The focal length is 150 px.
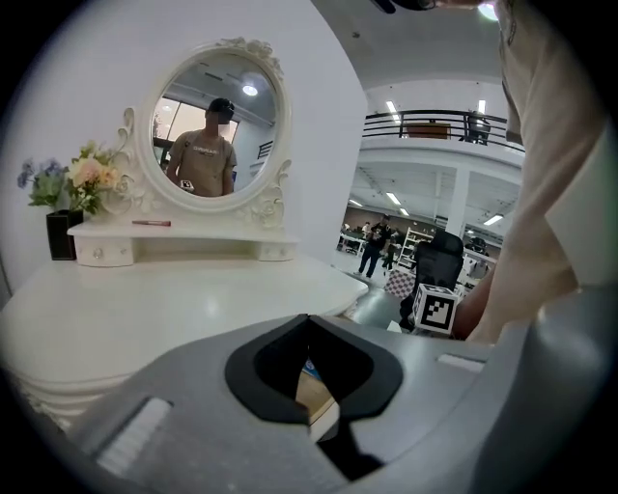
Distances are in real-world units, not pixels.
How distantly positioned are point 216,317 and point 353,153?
4.076ft

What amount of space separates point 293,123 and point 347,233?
4625 mm

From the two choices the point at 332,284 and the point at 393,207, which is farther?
the point at 393,207

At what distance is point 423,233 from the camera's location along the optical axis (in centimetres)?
457.9

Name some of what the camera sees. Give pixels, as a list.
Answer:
- flower vase [66,208]
- oval mirror [216,125]
- tabletop [163,308]

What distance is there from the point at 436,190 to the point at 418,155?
175.4 centimetres

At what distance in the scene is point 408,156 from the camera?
2.254 m

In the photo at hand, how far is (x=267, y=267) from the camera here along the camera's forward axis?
0.495m

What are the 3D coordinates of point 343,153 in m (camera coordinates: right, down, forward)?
(0.238, -0.630, 0.898)

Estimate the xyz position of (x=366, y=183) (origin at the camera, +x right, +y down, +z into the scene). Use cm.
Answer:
(182.0, -193.3, 423.1)

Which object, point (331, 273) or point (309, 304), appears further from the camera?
point (331, 273)

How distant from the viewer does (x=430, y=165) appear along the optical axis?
206.7 cm

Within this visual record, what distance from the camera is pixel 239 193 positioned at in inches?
19.49

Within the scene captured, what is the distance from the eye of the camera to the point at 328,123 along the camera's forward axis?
715mm

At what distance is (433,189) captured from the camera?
3220 mm

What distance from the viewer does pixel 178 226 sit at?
1.207ft

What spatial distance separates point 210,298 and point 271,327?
0.267 metres

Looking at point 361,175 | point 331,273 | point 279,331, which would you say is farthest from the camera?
point 361,175
